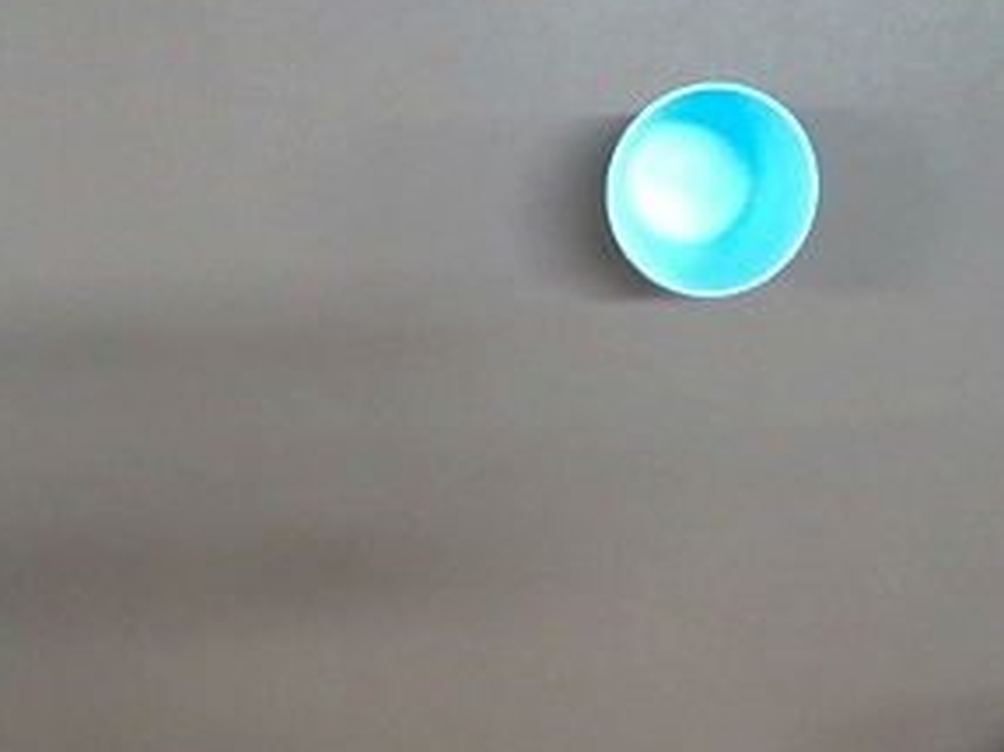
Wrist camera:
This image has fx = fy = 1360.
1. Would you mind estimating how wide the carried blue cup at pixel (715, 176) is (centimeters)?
I'd put it at 8.4 cm.
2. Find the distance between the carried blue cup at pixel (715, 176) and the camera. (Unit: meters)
Roughly 0.554 m.
